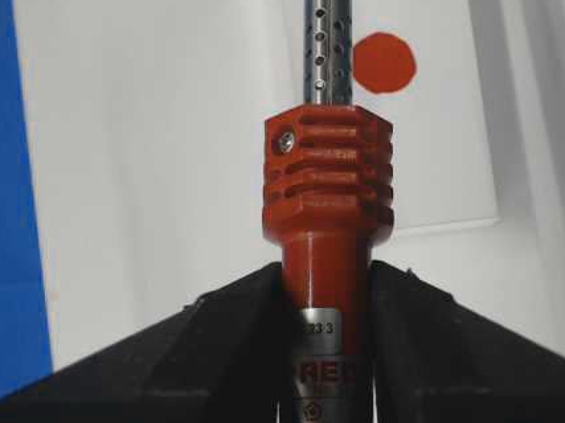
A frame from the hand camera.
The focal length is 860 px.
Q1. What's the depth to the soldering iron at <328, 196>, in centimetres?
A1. Maybe 15cm.

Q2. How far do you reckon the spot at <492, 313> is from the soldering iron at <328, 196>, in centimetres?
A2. Close to 13cm.

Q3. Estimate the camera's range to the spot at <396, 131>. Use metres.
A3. It's roughly 0.25m from the lens.

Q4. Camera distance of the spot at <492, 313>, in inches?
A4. It's about 10in away.

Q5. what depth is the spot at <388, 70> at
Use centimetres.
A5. 25cm from the camera.

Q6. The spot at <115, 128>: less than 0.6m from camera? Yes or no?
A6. Yes

